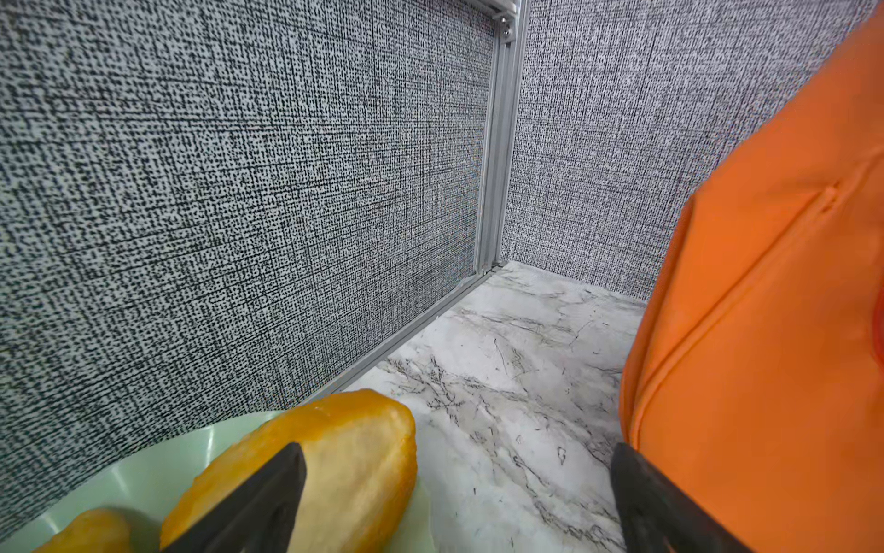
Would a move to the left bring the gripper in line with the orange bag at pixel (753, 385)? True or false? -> False
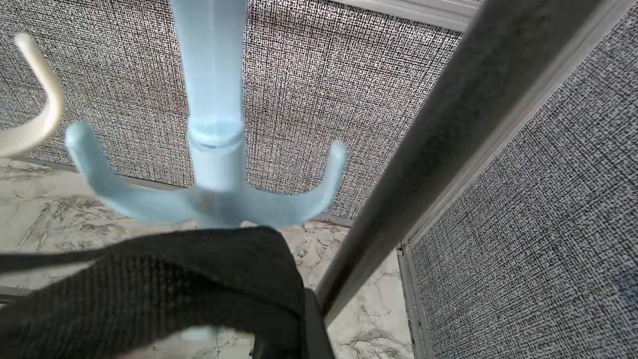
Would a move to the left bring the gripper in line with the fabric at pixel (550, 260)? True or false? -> False
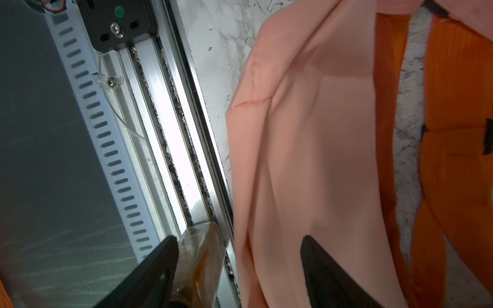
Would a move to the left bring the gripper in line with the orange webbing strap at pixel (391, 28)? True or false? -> False
